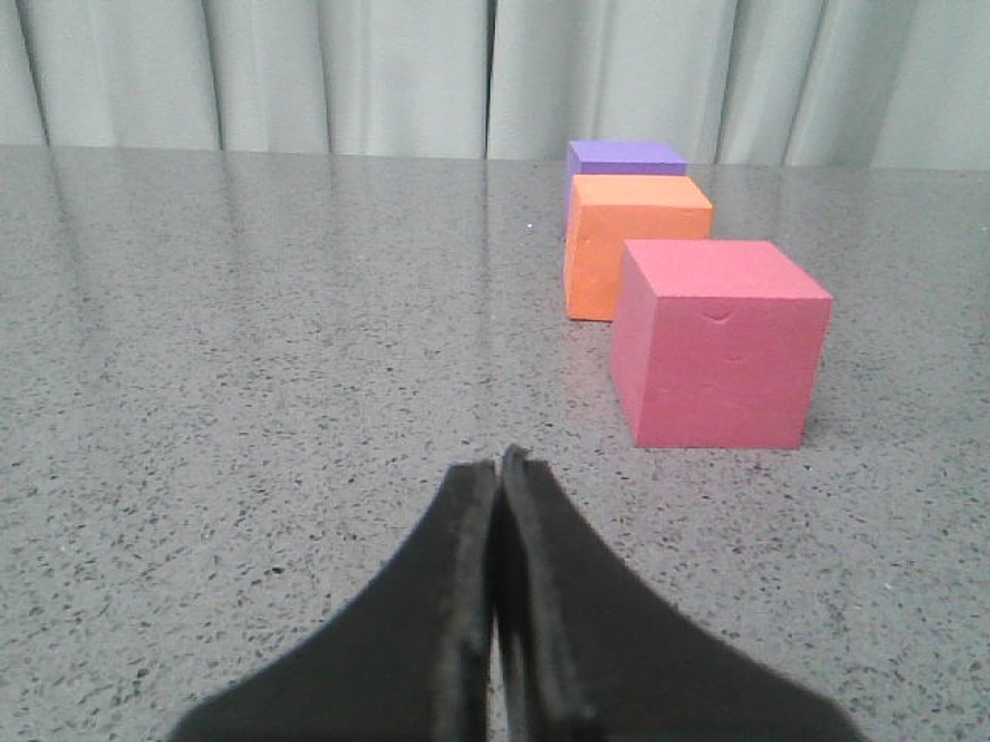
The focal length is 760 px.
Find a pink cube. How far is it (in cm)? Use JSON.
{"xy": [720, 325], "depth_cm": 25.7}
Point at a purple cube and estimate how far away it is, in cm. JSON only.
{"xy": [590, 155], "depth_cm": 45.0}
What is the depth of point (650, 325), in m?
0.262
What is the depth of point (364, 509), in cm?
24.1
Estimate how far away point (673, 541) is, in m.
0.232
